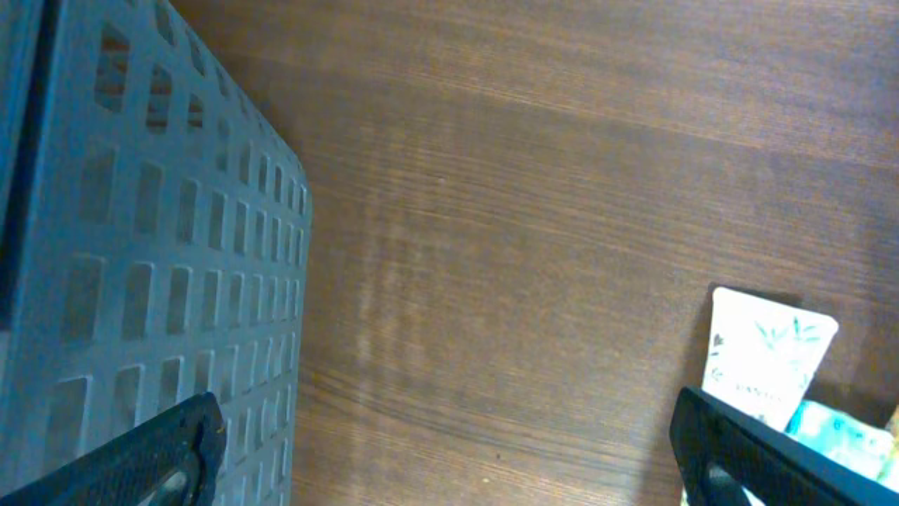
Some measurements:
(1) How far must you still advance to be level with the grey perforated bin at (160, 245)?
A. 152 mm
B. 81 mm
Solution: B.
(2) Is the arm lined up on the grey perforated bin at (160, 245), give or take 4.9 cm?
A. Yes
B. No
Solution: B.
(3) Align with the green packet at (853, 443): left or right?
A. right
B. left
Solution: A.
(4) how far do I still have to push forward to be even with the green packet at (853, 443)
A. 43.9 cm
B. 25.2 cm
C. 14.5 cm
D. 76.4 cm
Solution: C.
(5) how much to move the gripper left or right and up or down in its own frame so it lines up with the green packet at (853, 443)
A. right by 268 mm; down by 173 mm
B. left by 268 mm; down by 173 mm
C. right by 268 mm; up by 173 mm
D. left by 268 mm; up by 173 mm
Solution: A.
